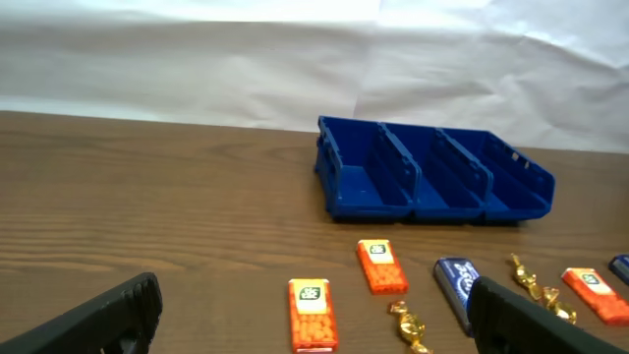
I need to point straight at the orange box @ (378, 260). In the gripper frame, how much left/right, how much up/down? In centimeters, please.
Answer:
right: 6.3cm / down: 15.5cm
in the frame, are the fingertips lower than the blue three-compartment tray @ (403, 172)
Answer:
yes
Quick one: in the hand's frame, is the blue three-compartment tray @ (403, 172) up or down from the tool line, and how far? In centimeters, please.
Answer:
down: 10.0cm
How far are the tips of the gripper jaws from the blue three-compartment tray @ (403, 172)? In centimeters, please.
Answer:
roughly 33.3cm
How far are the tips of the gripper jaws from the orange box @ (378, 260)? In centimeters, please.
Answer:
roughly 25.8cm
